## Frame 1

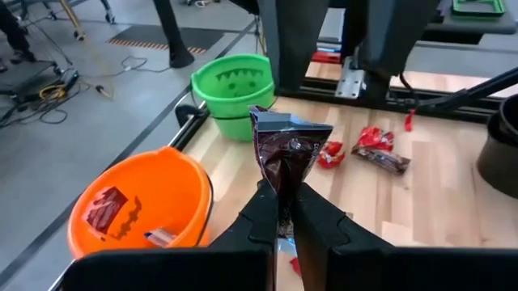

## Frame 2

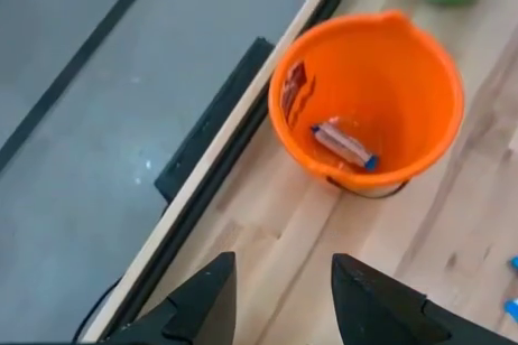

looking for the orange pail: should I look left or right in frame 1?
left
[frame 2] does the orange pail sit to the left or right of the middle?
right
